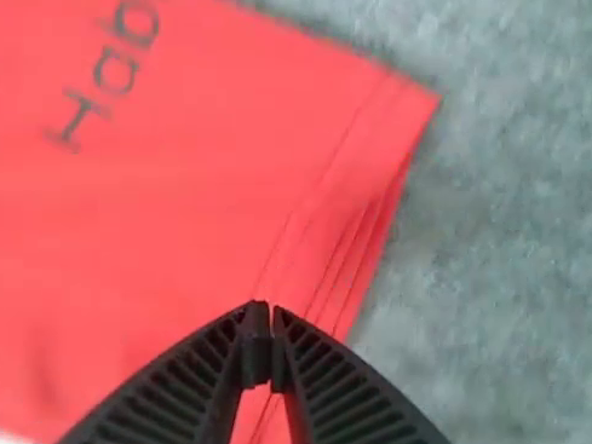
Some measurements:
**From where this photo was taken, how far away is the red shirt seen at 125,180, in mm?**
roughly 179 millimeters

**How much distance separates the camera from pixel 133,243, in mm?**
roughly 178 millimeters

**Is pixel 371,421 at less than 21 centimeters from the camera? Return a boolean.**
true

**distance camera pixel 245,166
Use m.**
roughly 0.178 meters

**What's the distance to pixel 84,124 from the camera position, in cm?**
roughly 17.8 centimeters

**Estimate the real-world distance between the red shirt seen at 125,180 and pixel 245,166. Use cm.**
roughly 3.9 centimeters

